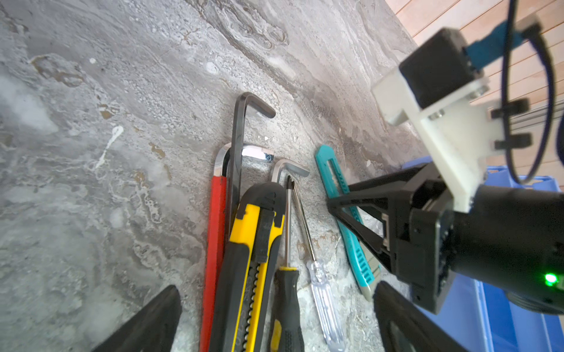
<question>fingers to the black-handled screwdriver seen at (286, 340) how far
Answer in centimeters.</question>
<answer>about 7.1 cm</answer>
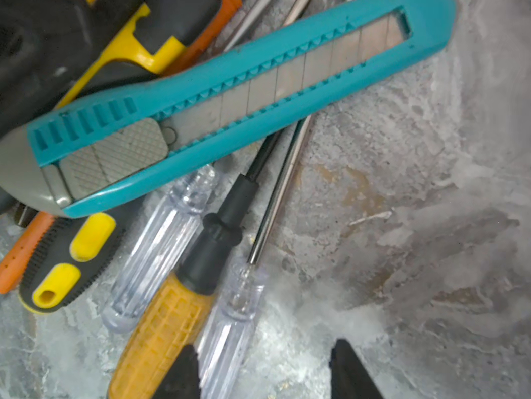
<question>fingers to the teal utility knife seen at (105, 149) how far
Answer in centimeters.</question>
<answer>about 7.6 cm</answer>
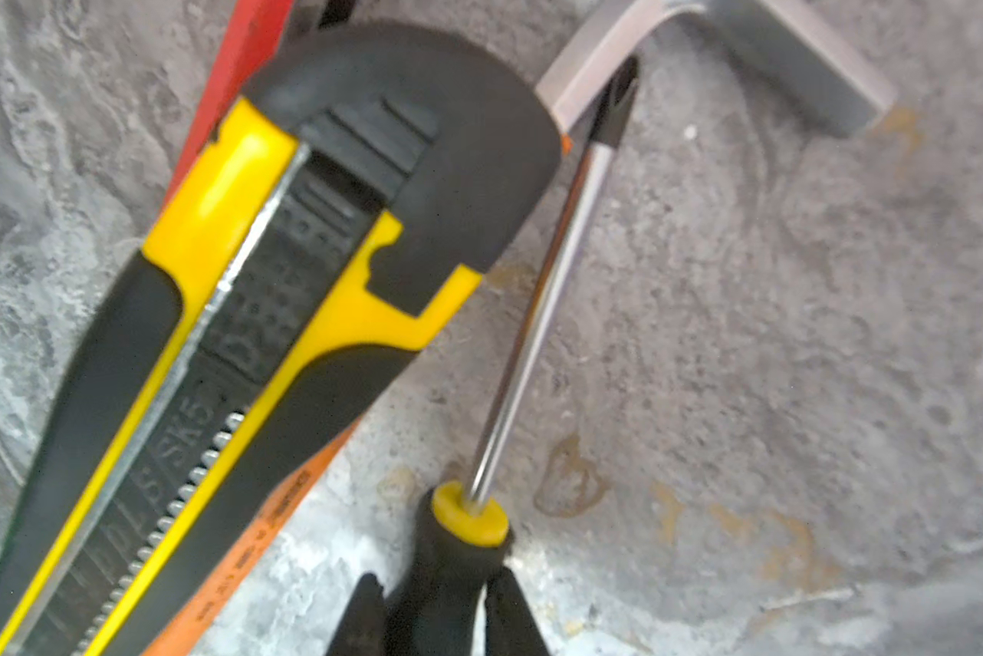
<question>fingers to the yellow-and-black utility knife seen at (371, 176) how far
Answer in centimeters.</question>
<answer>about 7.3 cm</answer>
